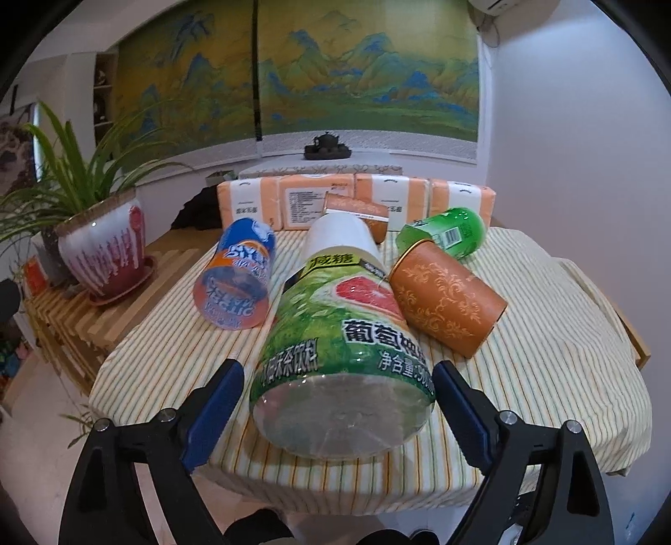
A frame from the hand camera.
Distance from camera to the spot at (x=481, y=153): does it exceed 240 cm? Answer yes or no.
no
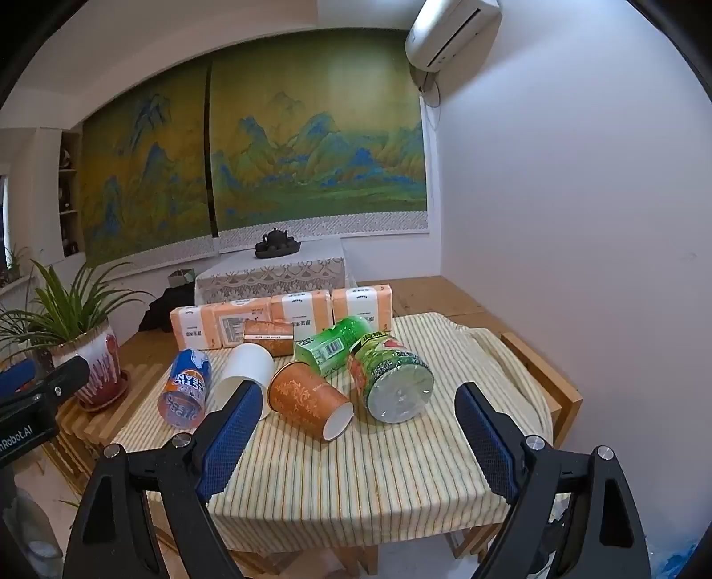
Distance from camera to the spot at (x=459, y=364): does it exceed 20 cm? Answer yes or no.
yes
